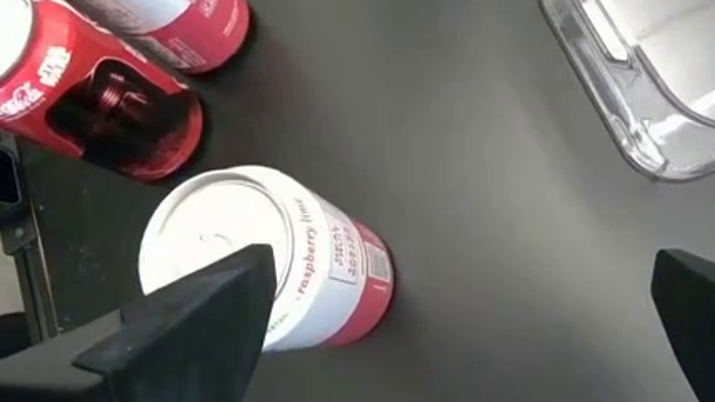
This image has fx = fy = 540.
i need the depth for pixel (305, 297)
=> Approximately 18.2 centimeters.
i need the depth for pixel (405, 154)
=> Approximately 30.2 centimeters.
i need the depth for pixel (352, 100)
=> Approximately 31.9 centimeters.
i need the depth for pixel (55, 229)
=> Approximately 36.0 centimeters.
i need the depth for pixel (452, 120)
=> Approximately 29.8 centimeters.
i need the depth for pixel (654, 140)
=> Approximately 26.3 centimeters.
